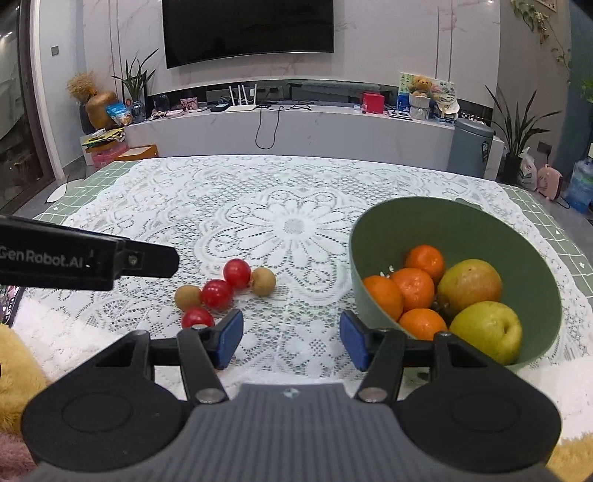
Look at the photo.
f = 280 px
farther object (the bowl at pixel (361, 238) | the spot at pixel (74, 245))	the bowl at pixel (361, 238)
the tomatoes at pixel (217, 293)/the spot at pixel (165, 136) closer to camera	the tomatoes at pixel (217, 293)
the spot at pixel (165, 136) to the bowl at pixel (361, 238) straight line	79.7 inches
